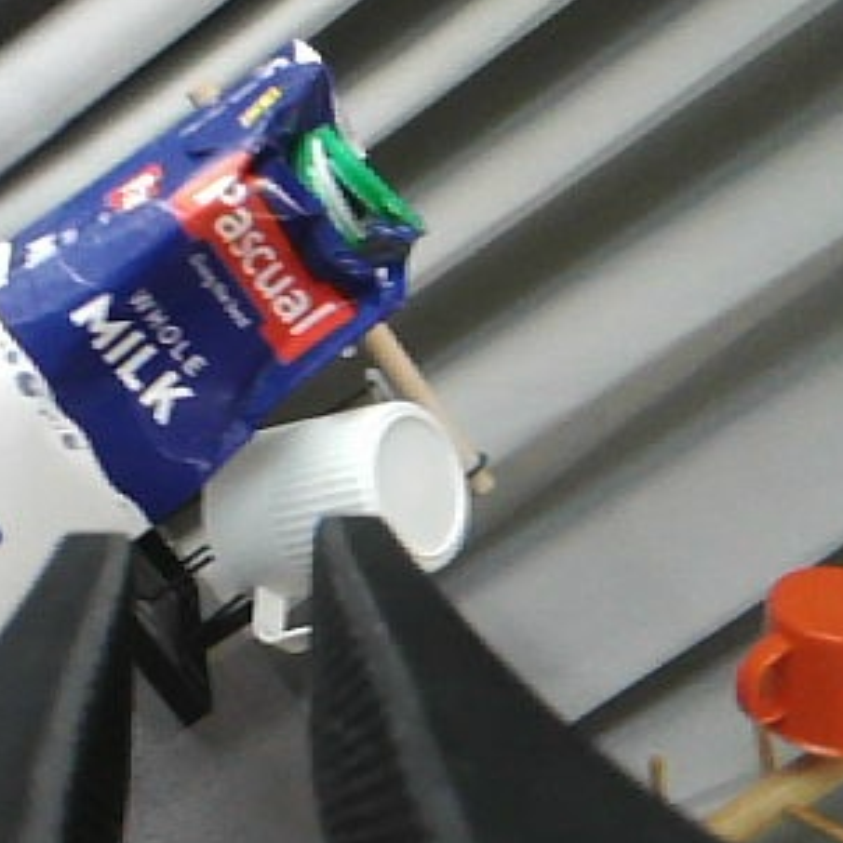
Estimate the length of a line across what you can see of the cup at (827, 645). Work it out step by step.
Actual size ≈ 9.2 cm
Edge pixels: (827, 568), (827, 755)
Apparent size = 755 − 568 = 187 px
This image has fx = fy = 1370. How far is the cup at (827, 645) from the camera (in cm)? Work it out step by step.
Depth = focal length × actual size / apparent size = 1370 × 9.2 / 187 = 67.4 cm
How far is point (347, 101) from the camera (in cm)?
77.4
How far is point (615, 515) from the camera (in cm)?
86.4
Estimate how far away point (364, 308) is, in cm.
31.6
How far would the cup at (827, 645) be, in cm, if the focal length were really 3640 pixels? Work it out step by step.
Depth = focal length × actual size / apparent size = 3640 × 9.2 / 187 = 179.1 cm
